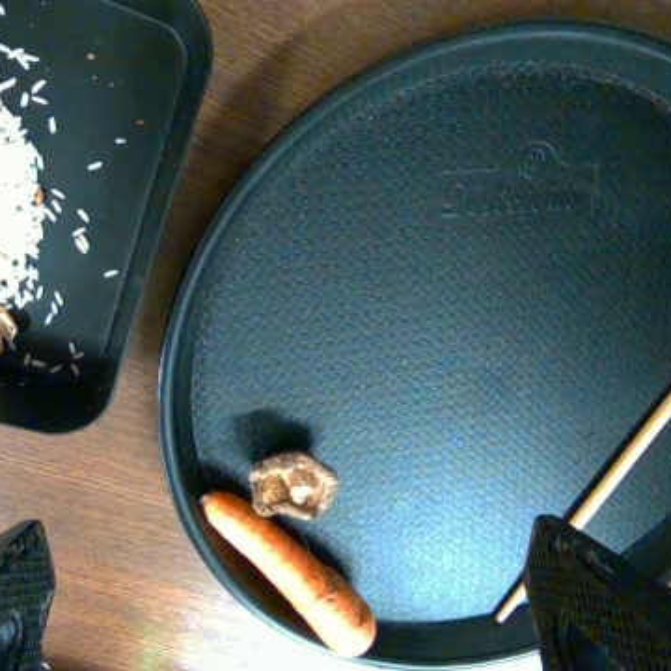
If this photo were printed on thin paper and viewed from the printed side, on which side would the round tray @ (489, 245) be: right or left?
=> right
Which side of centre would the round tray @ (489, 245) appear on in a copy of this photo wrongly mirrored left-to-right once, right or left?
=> left
